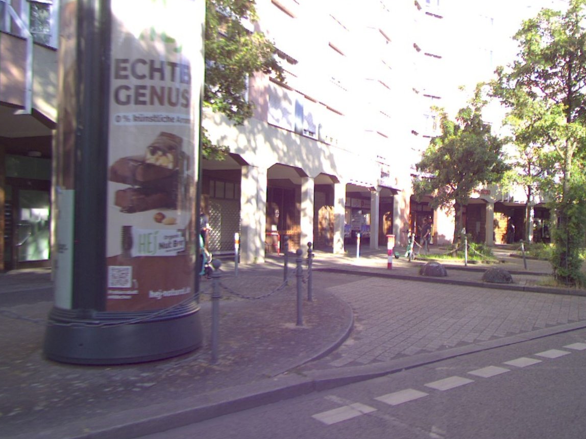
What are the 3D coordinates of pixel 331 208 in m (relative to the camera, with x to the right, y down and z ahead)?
(2.14, -0.56, 27.80)

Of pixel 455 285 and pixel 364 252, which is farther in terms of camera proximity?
pixel 364 252

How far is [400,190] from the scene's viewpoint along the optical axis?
3041 cm

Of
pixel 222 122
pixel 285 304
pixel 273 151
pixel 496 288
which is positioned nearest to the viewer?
pixel 285 304

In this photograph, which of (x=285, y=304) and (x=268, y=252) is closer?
(x=285, y=304)

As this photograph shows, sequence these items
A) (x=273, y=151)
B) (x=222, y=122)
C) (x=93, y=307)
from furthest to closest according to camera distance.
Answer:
(x=273, y=151), (x=222, y=122), (x=93, y=307)

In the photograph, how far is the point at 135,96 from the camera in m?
5.18

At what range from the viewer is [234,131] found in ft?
52.7

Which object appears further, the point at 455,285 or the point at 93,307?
the point at 455,285

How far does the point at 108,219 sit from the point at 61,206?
0.59 meters

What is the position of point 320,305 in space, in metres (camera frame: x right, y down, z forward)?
(0.47, 1.38, 8.44)

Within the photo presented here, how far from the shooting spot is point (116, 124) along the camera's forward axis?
5.15 m

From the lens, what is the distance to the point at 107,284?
5132 mm

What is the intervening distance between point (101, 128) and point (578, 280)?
11.7 metres

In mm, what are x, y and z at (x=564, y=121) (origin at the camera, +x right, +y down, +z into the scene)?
(6338, -2211, 11389)

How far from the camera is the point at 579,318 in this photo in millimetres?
8338

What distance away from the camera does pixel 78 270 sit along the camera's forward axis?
5129 mm

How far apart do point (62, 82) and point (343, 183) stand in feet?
74.4

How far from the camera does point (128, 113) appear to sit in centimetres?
515

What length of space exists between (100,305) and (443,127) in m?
19.4

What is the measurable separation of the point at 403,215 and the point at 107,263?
27.0 metres

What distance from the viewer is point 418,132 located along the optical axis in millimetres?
33337

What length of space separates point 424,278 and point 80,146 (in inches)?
408
